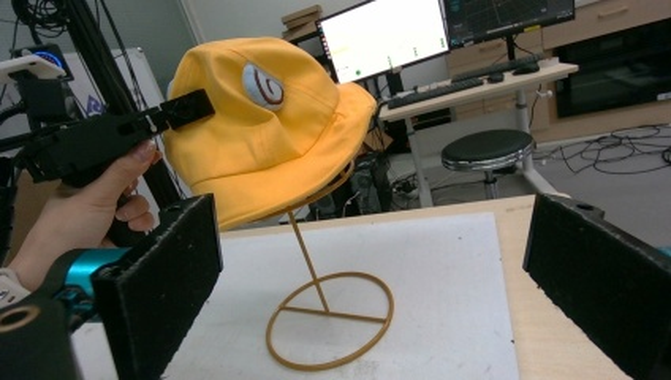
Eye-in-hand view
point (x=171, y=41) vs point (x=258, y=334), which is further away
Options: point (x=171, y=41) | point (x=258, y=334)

point (x=171, y=41)

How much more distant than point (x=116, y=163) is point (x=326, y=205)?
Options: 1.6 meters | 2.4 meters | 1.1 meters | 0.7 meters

1.6 meters

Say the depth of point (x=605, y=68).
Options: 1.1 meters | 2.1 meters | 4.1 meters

2.1 meters

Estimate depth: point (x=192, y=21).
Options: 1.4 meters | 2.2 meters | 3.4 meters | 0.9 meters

3.4 meters

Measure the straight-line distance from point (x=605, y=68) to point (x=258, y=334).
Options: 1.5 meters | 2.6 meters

2.6 meters

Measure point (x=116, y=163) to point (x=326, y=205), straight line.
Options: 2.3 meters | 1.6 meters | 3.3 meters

1.6 meters

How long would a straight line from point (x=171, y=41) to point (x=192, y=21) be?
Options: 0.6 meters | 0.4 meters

0.4 meters

